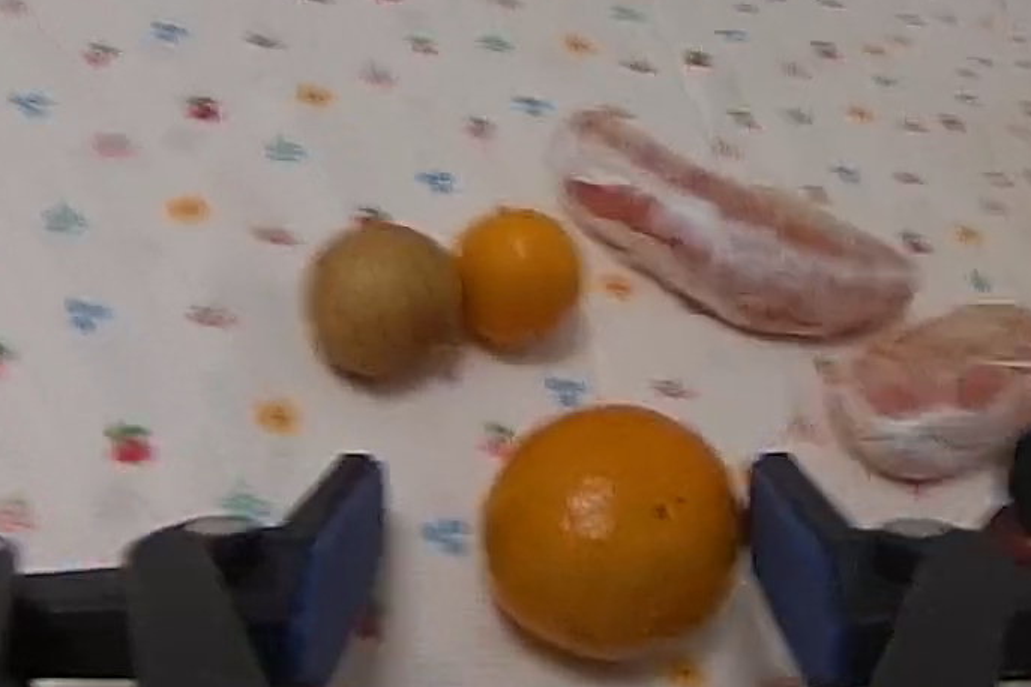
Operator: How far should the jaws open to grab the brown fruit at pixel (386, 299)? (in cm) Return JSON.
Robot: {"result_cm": 2.6}
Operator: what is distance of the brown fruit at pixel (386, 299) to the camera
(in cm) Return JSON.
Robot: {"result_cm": 18.2}
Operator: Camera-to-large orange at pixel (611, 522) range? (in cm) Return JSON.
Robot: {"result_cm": 14.4}
